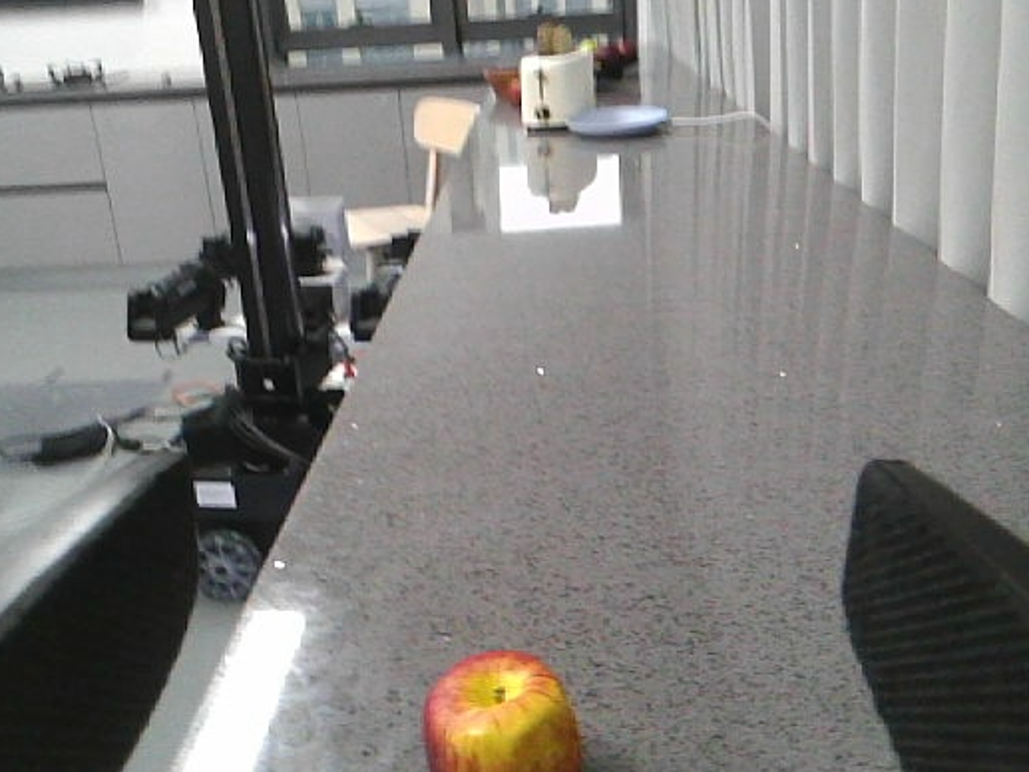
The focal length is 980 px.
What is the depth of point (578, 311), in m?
1.100
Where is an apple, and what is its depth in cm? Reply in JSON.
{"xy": [500, 725], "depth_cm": 41.6}
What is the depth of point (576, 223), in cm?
146.6
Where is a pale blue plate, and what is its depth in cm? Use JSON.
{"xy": [602, 122], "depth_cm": 217.9}
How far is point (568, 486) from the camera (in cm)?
73.1
